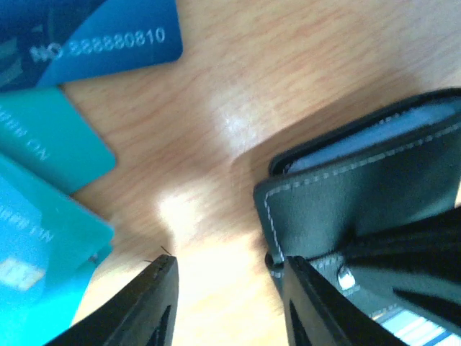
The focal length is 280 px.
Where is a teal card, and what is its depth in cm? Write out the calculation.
Pixel: (50, 138)
Edges: (18, 162), (78, 113)
Size in pixels = sqrt((78 - 18)^2 + (162 - 113)^2) = 77 px
Physical size: about 1.9 cm
Depth = focal length * physical size / size in pixels = 280 * 1.9 / 77 = 6.9 cm
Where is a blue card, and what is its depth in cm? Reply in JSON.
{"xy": [109, 37], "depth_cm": 5.9}
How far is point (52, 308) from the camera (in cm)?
9.1
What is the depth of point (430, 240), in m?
0.079
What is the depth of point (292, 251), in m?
0.101
